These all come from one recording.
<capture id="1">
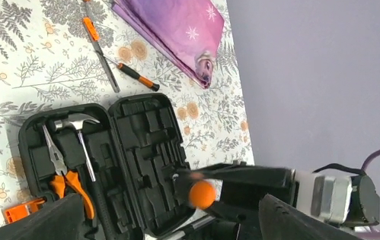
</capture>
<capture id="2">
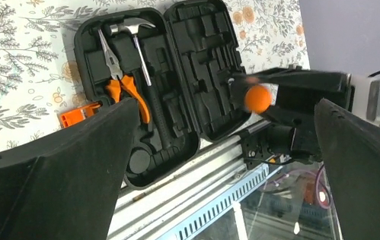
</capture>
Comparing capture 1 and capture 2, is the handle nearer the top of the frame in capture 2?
Yes

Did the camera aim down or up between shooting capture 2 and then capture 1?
Up

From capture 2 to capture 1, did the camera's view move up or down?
Up

